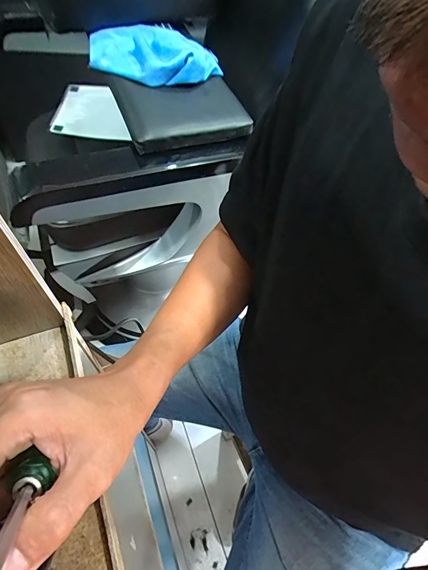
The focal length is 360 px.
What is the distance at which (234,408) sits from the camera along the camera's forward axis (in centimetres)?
58.4

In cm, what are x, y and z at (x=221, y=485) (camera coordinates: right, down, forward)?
(2.1, 58.6, 104.3)

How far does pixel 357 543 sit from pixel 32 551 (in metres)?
0.471

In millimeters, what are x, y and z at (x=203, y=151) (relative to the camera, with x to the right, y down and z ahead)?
(-19, -237, 636)

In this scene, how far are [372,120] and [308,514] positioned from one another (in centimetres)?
50.6

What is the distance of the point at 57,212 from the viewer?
57.7cm

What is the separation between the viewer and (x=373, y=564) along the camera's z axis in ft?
1.536

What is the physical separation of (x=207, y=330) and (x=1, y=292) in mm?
181

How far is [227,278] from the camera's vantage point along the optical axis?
0.404 m

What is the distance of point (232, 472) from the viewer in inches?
41.88

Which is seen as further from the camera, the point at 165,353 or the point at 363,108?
the point at 165,353

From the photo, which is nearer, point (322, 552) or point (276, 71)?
point (322, 552)

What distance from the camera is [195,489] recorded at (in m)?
1.030

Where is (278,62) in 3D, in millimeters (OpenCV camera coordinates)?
(128, -439, 705)

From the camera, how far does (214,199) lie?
2.346 feet

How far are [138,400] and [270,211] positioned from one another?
21.0 cm

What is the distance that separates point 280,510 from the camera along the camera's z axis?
1.688ft

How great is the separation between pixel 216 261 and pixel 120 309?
0.927 m

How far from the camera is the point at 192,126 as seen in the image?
2.049 ft

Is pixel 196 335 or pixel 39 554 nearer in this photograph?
pixel 39 554

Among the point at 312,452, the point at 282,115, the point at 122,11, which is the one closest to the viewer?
the point at 282,115

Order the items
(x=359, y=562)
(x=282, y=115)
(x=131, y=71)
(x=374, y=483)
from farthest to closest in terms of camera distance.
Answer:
(x=131, y=71)
(x=359, y=562)
(x=282, y=115)
(x=374, y=483)

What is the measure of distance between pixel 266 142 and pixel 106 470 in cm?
30.0
